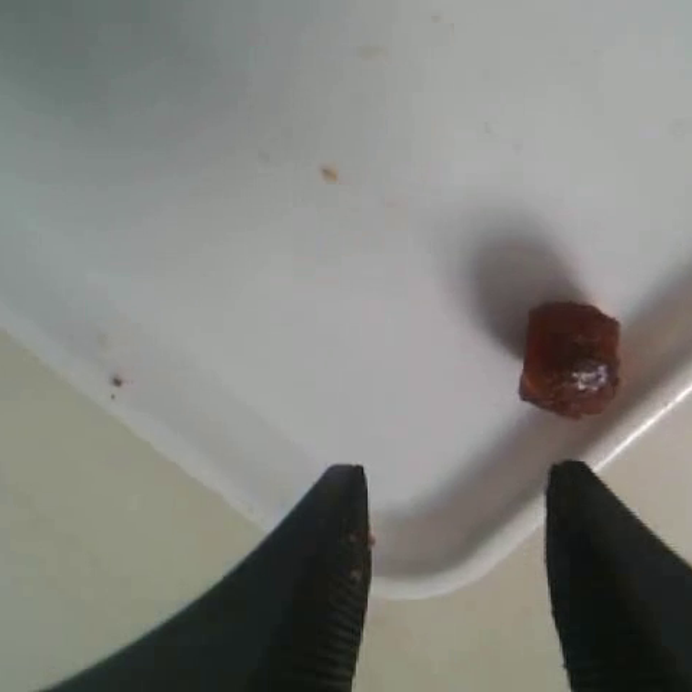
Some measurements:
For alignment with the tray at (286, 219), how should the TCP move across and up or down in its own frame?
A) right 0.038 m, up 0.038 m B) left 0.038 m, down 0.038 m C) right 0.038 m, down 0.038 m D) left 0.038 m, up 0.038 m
D) left 0.038 m, up 0.038 m
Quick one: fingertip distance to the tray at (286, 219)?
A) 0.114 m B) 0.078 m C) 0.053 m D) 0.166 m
B) 0.078 m
